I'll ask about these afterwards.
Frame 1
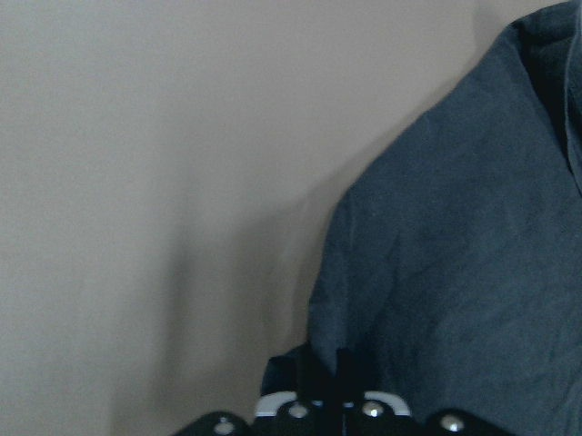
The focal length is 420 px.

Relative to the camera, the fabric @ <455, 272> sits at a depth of 0.210 m.
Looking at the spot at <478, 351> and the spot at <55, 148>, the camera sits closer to the spot at <55, 148>.
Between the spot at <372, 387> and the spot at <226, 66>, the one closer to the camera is the spot at <372, 387>.
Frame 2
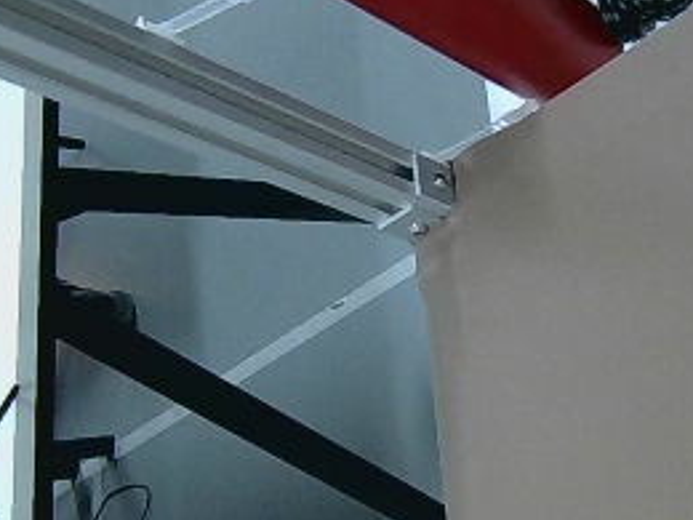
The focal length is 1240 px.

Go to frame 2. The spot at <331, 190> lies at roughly 0.678 m from the camera.
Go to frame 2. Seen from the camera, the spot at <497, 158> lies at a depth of 0.694 m.
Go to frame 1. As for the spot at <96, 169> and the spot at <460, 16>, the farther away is the spot at <460, 16>.
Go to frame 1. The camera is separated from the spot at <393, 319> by 0.195 m.
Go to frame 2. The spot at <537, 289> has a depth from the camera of 0.642 m.
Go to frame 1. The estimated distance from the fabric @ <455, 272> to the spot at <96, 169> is 0.168 m.
